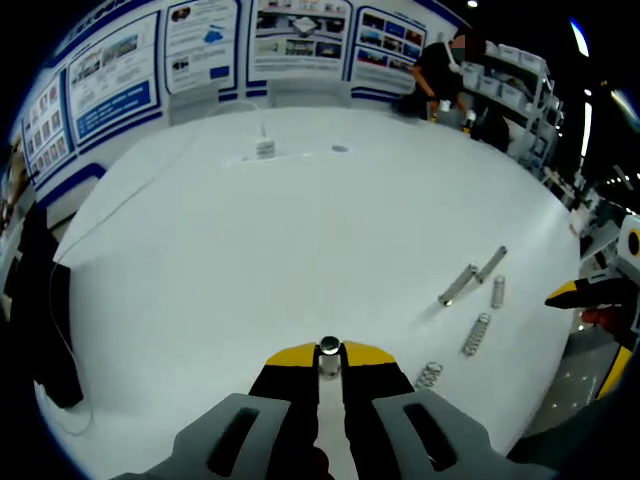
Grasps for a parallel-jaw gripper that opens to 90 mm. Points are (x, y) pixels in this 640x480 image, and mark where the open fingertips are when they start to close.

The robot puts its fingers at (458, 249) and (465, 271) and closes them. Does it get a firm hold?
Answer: No

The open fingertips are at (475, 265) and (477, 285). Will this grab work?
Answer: No

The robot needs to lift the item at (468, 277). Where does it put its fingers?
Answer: [[448, 268], [468, 303]]

